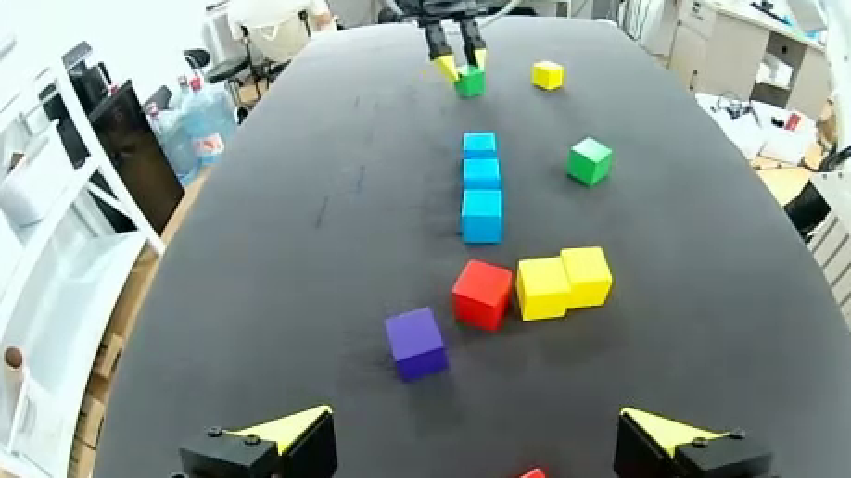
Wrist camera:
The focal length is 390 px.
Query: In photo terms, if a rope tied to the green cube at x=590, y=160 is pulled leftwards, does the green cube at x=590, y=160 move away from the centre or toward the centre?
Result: toward the centre
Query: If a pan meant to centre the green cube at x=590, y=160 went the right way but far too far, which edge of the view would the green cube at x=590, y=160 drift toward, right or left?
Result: left
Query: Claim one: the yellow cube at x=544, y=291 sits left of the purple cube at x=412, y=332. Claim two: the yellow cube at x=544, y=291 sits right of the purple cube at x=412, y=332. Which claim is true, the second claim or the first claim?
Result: the second claim
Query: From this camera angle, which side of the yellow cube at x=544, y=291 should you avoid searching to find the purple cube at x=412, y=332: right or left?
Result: right
